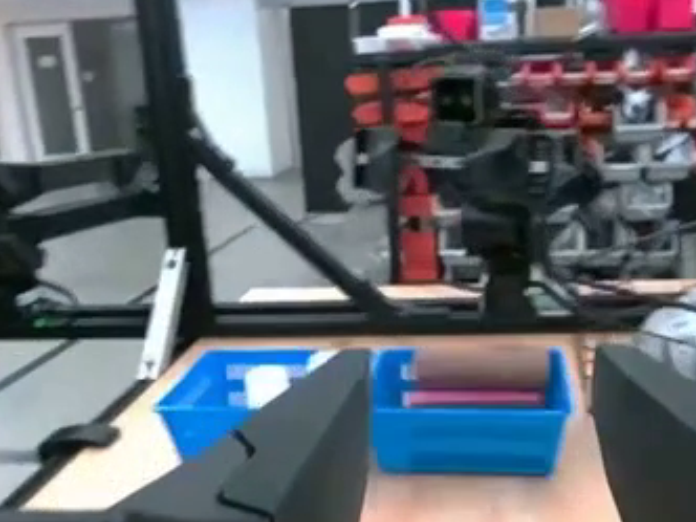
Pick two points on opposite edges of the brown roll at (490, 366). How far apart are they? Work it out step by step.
True size ≈ 10.6 cm
Edge pixels: (414, 366), (548, 366)
Size in pixels = 548 - 414 = 134 px
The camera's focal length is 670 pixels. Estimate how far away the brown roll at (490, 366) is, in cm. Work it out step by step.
Distance from the camera = focal length · true size / size in pixels = 670 · 10.6 / 134 = 53.0 cm
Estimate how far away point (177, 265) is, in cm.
74.9
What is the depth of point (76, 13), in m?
4.868
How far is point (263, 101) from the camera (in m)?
5.081
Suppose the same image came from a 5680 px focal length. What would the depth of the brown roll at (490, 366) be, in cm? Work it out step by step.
Distance from the camera = focal length · true size / size in pixels = 5680 · 10.6 / 134 = 449.3 cm
